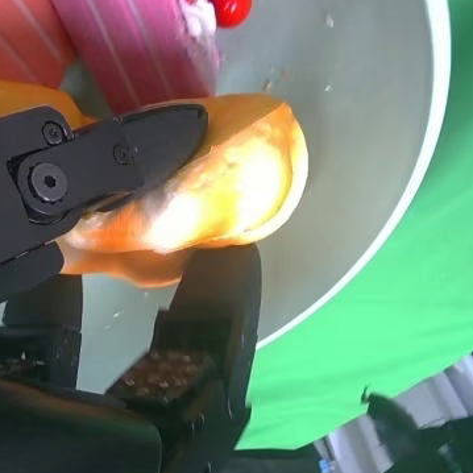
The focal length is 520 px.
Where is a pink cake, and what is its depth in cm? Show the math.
Pixel: (144, 42)
Edges: (75, 44), (214, 44)
Span in the image = 214 - 75 = 139 px
True span ≈ 3.8 cm
Distance from the camera = focal length × true span / span in the image = 520 × 3.8 / 139 = 14.2 cm
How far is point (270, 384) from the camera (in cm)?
47.4
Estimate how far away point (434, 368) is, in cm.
54.7
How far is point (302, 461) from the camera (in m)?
1.164
